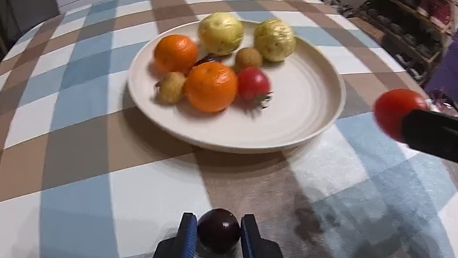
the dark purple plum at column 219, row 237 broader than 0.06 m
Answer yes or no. No.
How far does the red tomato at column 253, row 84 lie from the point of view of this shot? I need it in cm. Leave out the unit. 18.2
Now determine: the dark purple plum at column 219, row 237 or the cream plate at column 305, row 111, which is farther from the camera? cream plate
